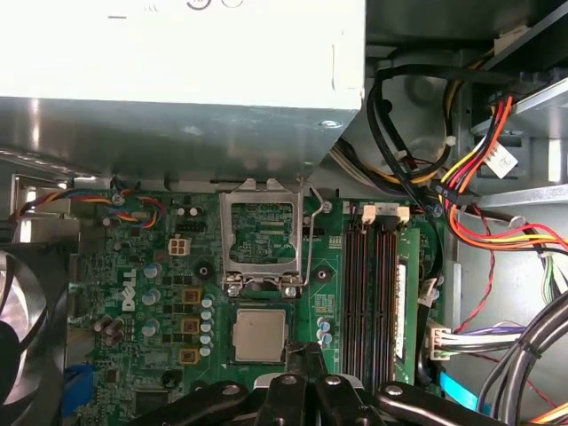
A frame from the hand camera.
The fan at [18, 310] — depth in centimetres? A rough figure will do.
=> 16 centimetres
Please verify whether the lens is less than 16 centimetres from the silver power supply at [177, 72]. Answer yes or no.
=> yes
Could you tell me how far apart the green motherboard at [134, 267] and the silver power supply at [177, 72] really are in centimetres? A rough figure will do.
=> 17 centimetres
Would you say point [77, 114] or the green motherboard at [134, 267] is farther from the camera?
=> the green motherboard at [134, 267]
Compute the depth of the cpu at [259, 335] in camera coordinates. Give it in centimetres. A rough figure will do.
=> 22 centimetres
What depth does the camera see point [382, 112] at in centimetres? A rough figure will do.
=> 24 centimetres
